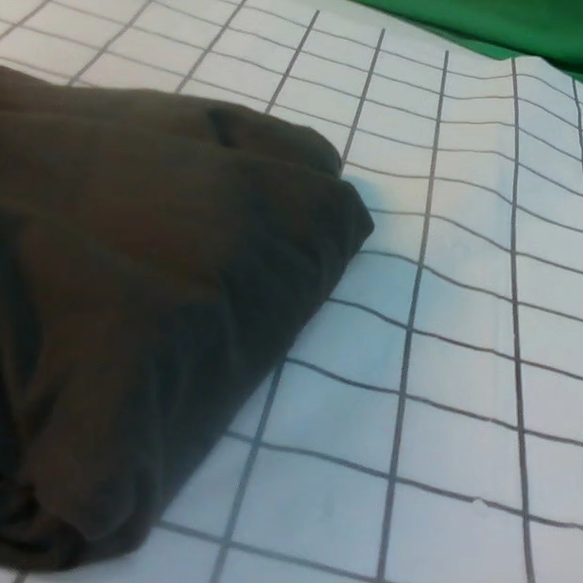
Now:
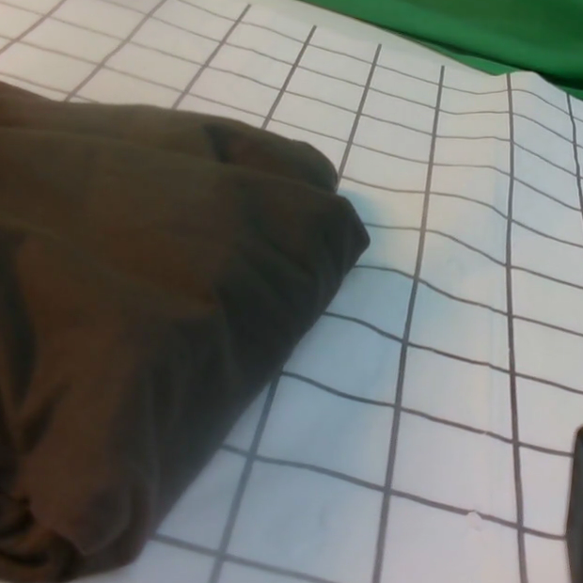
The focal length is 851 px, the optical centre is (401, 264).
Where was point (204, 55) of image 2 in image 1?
[207, 39]
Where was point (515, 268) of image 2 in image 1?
[520, 254]
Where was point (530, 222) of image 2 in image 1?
[535, 208]
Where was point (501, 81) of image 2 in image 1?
[506, 66]
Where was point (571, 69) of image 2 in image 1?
[576, 53]
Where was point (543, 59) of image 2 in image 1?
[549, 44]
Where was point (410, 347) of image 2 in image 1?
[415, 333]
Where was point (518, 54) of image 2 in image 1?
[523, 38]
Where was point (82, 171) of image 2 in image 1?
[85, 156]
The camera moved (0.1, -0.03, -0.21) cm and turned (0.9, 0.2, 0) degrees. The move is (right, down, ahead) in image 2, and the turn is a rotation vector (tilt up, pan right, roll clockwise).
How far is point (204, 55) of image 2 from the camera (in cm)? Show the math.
In image 1: (207, 39)
Lens distortion: small
Corrected for the turn = (207, 39) rotated by (-0.9, -0.2, 0) degrees = (205, 53)
Shift in y = 53 - 55 = -2 px, too small to triangulate
Depth by eye ~ 53.4 cm
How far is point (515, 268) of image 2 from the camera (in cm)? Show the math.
In image 1: (520, 254)
Lens distortion: small
Corrected for the turn = (520, 254) rotated by (-0.9, -0.2, 0) degrees = (517, 267)
Shift in x = 517 - 515 = 2 px, too small to triangulate
Depth by eye ~ 42.7 cm
